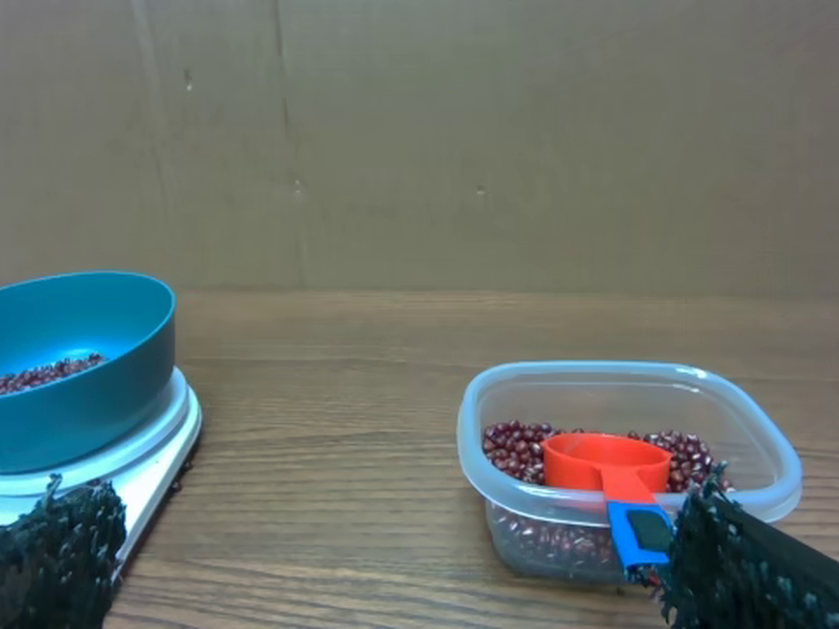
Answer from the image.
Is the gap between the fingertips and the scoop at (591, 463) smaller than 0.09 metres? Answer: Nope.
How far to go forward till I'm level with the teal bowl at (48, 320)? No need to be exact. Answer: Approx. 0.30 metres.
Should you shift left or right to be lined up with the teal bowl? Answer: Left.
